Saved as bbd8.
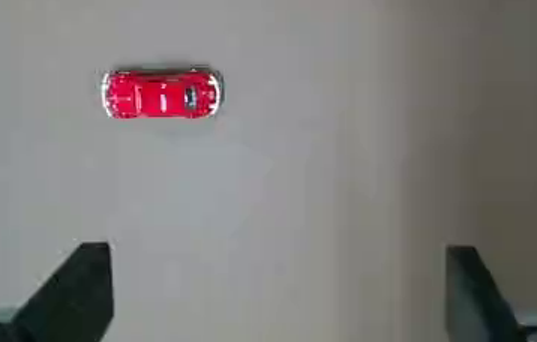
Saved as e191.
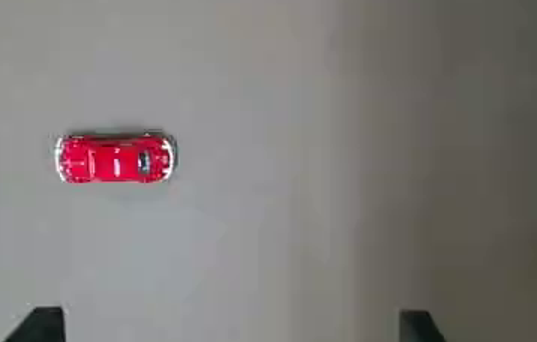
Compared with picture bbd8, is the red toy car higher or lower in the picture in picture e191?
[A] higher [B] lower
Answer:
[B]
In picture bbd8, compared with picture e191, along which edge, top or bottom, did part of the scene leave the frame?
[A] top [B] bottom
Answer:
[A]
